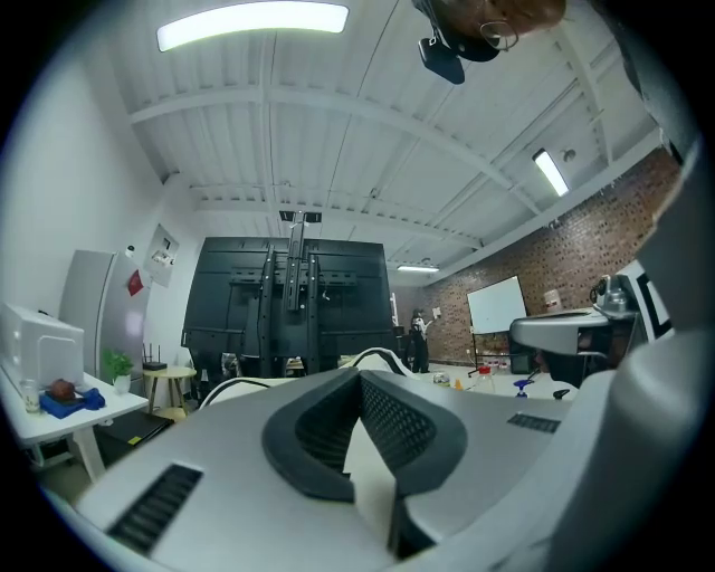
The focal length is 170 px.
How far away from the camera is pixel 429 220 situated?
293.9 centimetres

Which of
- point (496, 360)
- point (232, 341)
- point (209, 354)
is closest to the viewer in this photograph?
point (232, 341)

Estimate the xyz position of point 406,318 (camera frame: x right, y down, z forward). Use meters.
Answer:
(1.579, 1.123, 5.201)

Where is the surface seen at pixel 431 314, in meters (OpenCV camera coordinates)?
(2.459, 1.005, 5.204)

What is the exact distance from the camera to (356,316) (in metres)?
0.935

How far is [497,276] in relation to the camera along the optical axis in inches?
125.03

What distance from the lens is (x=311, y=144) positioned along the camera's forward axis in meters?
1.500

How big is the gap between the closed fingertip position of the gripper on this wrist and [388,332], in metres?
0.876

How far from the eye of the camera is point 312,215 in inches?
39.68

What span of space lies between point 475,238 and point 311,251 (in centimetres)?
416.2

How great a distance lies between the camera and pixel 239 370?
1496 millimetres

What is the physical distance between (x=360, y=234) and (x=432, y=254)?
227.8 centimetres

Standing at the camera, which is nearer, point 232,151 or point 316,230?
point 232,151

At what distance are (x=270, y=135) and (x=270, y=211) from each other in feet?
3.552

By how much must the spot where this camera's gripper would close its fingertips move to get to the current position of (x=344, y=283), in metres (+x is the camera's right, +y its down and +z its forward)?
(-0.071, -0.057, 0.784)

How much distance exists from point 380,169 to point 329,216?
103.2cm

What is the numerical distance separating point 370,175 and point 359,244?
4.632 ft

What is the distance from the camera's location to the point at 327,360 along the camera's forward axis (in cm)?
81.6

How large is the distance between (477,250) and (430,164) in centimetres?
290.9

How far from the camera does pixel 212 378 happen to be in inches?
64.00

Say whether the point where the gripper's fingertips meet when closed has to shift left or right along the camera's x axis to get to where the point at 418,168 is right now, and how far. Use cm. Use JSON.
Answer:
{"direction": "right", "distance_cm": 78.3}

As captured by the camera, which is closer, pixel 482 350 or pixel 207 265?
pixel 207 265

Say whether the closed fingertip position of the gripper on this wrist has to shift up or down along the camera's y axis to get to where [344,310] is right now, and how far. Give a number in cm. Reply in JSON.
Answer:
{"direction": "down", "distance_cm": 9.3}

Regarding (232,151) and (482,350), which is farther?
(482,350)

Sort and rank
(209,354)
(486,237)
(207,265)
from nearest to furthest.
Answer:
(207,265) → (209,354) → (486,237)

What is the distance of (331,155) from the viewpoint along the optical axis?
1660 mm

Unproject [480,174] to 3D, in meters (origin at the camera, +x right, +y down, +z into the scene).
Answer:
(1.779, -1.563, 1.842)
